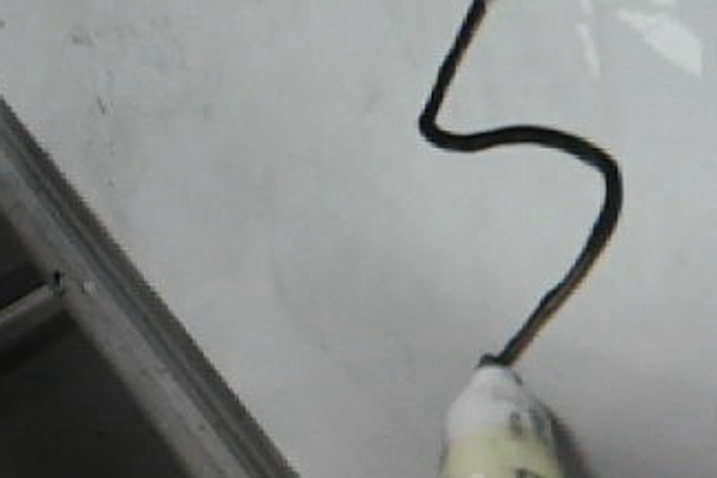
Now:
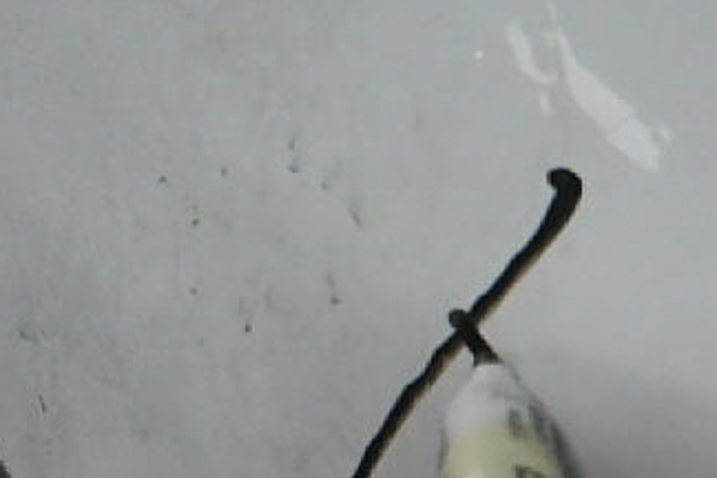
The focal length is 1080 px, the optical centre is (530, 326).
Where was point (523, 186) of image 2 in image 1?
out of view
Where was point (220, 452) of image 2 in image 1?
[287, 112]
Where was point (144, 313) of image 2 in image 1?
out of view
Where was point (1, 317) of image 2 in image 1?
[52, 26]
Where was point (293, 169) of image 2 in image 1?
out of view
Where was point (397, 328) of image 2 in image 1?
out of view
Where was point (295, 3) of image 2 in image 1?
out of view
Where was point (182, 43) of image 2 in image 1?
out of view
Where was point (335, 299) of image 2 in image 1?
out of view
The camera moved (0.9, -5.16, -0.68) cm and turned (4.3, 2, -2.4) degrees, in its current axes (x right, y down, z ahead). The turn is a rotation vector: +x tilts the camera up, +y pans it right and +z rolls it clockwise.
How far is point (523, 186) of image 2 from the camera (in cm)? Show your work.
Same point in image 1: out of view, so can't triangulate
Estimated depth ≈ 17.4 cm
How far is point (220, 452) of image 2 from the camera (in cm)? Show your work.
Same point in image 1: (287, 112)
Lens distortion: small
Corrected for the turn = (287, 112) rotated by (-4.3, -2, 2.4) degrees = (258, 183)
Shift in y = 183 − 452 = -269 px
Pixels from centre = 183 − 326 = -143 px
Depth = (focal length × move down − pixels from centre × move ahead) ÷ shift = (1080 × (-5.16) − (-143) × (-0.68)) ÷ (-269) = (-5572.8 − 97.24) ÷ (-269) = -5670.04 ÷ (-269) = 21.1 cm
